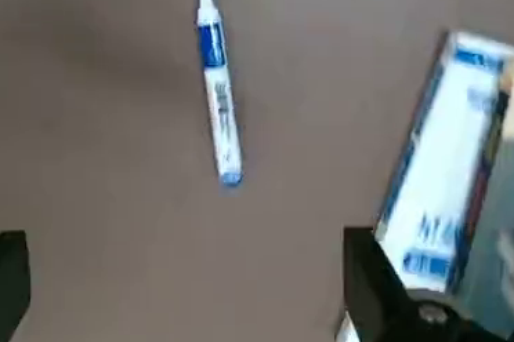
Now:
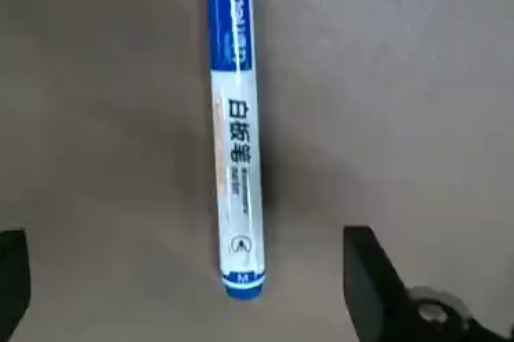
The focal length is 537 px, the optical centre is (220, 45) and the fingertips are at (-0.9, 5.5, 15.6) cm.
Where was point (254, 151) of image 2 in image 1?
[230, 107]
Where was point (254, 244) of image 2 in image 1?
[235, 156]
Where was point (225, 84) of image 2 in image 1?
[213, 75]
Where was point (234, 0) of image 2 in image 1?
[213, 32]
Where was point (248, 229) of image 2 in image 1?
[231, 149]
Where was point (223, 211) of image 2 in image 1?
[216, 140]
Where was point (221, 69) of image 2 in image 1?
[210, 66]
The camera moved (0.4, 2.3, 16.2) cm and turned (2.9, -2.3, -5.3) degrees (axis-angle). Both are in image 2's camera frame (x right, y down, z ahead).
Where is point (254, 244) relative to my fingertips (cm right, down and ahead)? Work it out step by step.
Match in image 1: (235, 156)
Lens distortion: small
With the camera's turn undone = (235, 156) rotated by (-2.9, 2.3, 5.3) degrees = (245, 187)
Shift in y = 187 - 244 = -57 px
Pixels from centre = 187 - 45 = 142 px
Depth = (focal length * move down - pixels from centre * move ahead) / shift = (537 * 2.3 - 142 * 16.2) / (-57) = (1235.1 - 2300.4) / (-57) = -1065.3 / (-57) = 18.7 cm
Right of the camera = (x - centre x) * depth / focal length = (254 - 220) * 18.7 / 537 = 1.2 cm
Down from the camera = (y - centre y) * depth / focal length = (244 - 45) * 18.7 / 537 = 6.9 cm
Offset = (right, down, depth) - fingertips = (1.2, 6.9, 18.7) - (-0.9, 5.5, 15.6) = (2.1, 1.4, 3.1) cm
Is that point where the fingertips would close? no
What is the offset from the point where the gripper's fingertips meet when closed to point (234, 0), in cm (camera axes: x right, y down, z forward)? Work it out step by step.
Match in image 1: (213, 32)
Lens distortion: small
With the camera's turn undone = (213, 32) rotated by (-2.9, 2.3, 5.3) degrees = (235, 60)
Shift in y = 60 - 0 = 60 px
Pixels from centre = 60 - 45 = 15 px
Depth = (focal length * move down - pixels from centre * move ahead) / shift = (537 * 2.3 - 15 * 16.2) / 60 = (1235.1 - 243) / 60 = 992.1 / 60 = 16.5 cm
Right of the camera = (x - centre x) * depth / focal length = (234 - 220) * 16.5 / 537 = 0.4 cm
Down from the camera = (y - centre y) * depth / focal length = (0 - 45) * 16.5 / 537 = -1.4 cm
Offset = (right, down, depth) - fingertips = (0.4, -1.4, 16.5) - (-0.9, 5.5, 15.6) = (1.3, -6.9, 0.9) cm
Is that point where the fingertips would close? no
